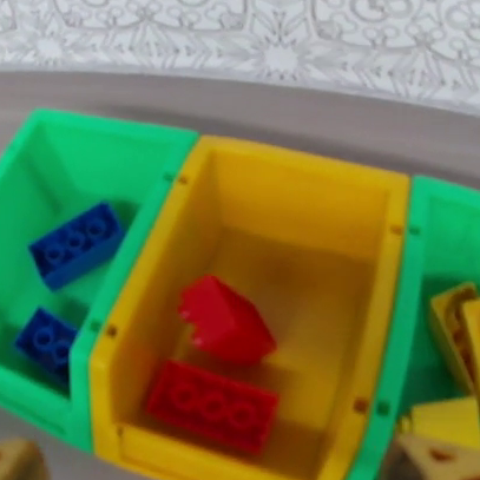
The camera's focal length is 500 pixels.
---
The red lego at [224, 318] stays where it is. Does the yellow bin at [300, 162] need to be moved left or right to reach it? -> Left
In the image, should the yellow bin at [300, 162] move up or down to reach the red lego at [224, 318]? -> Down
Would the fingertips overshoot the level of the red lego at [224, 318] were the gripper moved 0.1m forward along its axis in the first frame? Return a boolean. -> False
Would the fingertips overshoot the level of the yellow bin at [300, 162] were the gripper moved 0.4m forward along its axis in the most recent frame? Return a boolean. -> True
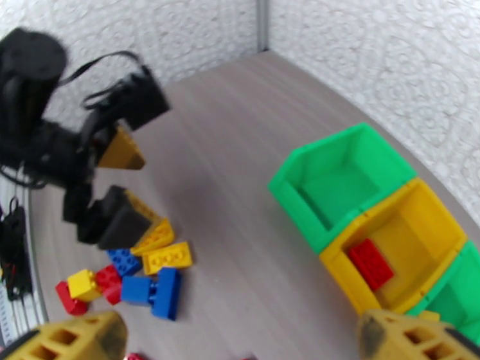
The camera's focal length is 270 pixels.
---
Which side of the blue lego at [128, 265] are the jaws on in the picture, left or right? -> Right
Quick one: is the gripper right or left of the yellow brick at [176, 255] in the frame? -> Right
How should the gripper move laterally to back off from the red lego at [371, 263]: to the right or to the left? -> Left
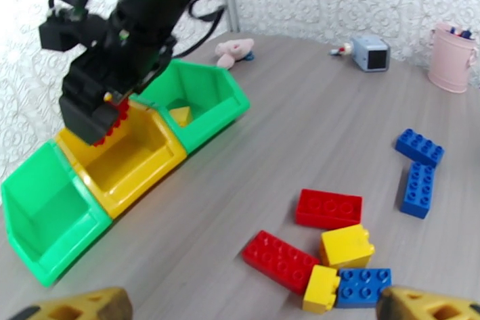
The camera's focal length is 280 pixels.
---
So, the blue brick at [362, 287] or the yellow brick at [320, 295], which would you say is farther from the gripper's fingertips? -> The blue brick
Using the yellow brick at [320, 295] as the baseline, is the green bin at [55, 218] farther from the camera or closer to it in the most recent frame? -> Farther
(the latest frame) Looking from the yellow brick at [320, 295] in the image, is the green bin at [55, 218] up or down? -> Up
